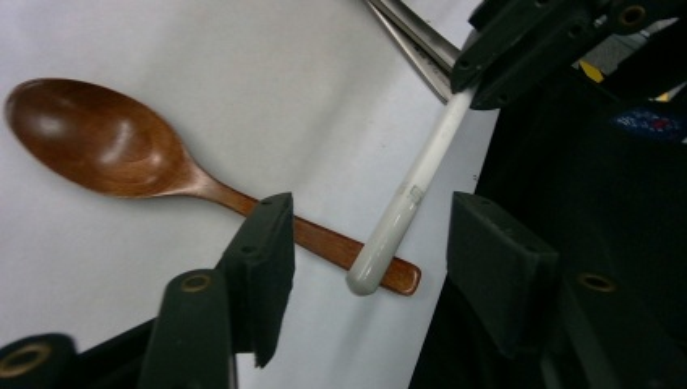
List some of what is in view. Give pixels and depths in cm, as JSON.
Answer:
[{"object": "brown wooden spoon", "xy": [104, 146], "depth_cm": 13.9}]

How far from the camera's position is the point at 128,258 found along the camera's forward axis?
149 millimetres

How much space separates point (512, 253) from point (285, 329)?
0.117 metres

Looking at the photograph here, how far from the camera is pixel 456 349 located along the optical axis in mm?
221

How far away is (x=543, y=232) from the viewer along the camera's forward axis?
0.225 meters

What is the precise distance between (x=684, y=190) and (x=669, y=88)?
0.257 meters

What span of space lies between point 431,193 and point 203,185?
11.2cm

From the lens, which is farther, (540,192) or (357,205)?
(540,192)

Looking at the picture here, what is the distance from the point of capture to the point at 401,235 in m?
0.099

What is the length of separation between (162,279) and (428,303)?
12.5 cm

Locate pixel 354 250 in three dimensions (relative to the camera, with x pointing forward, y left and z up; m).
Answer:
(0.165, -0.005, -0.026)

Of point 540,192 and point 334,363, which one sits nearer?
point 334,363

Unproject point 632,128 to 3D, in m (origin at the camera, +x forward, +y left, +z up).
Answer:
(0.242, -0.201, 0.046)

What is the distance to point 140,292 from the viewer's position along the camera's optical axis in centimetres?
14.8

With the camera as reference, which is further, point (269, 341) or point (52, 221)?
point (52, 221)

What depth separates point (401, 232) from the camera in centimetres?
9.9

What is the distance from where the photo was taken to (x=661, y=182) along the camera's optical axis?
222 millimetres

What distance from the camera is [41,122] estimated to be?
13.2 cm
